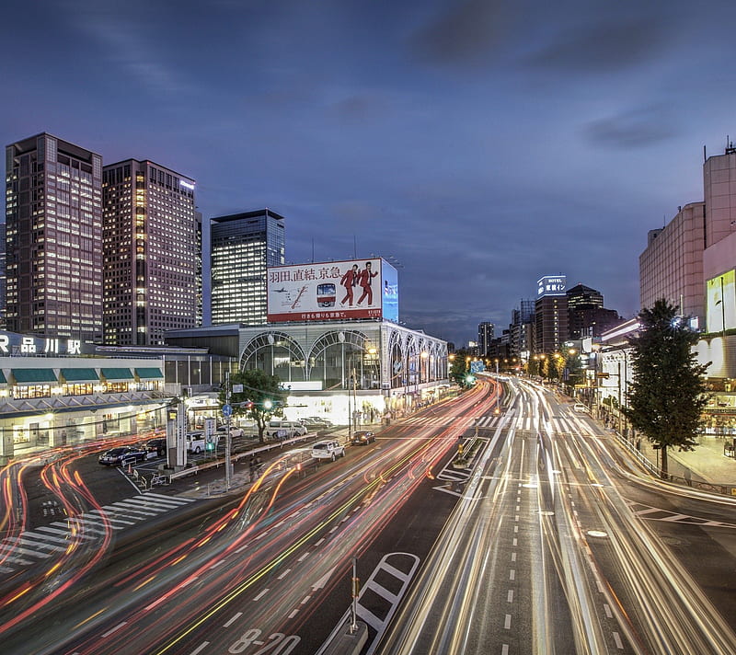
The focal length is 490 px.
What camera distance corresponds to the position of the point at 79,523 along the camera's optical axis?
25.6 m

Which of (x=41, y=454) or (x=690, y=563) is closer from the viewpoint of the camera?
(x=690, y=563)

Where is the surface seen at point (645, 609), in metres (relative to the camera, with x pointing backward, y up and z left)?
(-15.20, -8.69, -8.55)

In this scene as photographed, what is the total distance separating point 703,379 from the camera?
114ft

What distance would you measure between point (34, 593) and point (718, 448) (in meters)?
54.4

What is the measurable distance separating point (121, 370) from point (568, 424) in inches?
2256

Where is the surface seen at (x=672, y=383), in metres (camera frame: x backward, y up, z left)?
(-33.44, -3.78, -20.63)

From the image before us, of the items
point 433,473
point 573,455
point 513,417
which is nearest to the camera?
point 433,473

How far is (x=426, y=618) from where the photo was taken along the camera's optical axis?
583 inches

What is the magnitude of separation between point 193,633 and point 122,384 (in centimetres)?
5476

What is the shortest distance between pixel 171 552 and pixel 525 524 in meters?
16.1

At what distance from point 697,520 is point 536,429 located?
1389 inches

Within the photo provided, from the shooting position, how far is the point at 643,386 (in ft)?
112

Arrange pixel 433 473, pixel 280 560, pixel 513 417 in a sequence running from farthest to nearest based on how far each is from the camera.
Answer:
1. pixel 513 417
2. pixel 433 473
3. pixel 280 560

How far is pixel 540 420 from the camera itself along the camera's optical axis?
67.6 metres

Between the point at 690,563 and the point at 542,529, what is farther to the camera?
the point at 542,529

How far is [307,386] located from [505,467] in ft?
139

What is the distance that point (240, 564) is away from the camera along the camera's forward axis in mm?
19078

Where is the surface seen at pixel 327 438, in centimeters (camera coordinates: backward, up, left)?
(-5556, -1250, 451)

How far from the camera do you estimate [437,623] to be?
14.6 meters

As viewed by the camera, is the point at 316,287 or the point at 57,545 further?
the point at 316,287

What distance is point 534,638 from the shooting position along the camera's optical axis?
536 inches

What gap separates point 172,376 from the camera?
234ft
